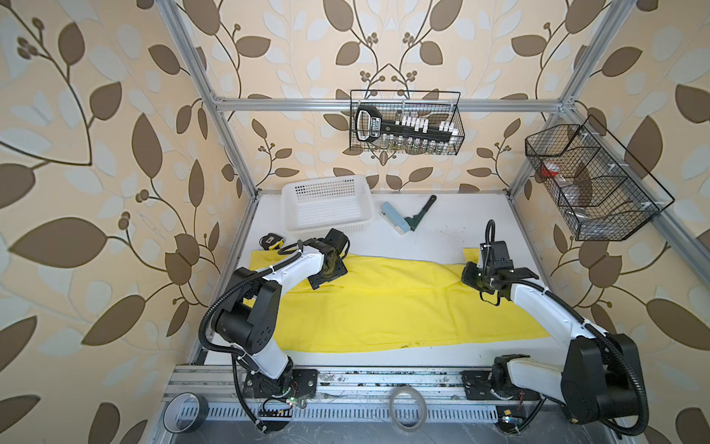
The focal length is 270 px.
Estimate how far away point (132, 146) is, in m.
0.64
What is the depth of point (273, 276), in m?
0.51
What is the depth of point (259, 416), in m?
0.72
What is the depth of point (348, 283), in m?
0.93
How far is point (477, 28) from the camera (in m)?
0.78
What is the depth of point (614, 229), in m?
0.66
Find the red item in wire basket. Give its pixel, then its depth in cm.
(553, 170), 82.4 cm
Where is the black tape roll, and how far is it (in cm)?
(202, 412), 72.2 cm
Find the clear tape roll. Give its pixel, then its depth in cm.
(398, 424), 66.4 cm
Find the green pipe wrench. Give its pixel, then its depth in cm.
(414, 221), 110.9 cm
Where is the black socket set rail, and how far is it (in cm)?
(370, 125), 86.6 cm
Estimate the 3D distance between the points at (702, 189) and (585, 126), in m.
0.34
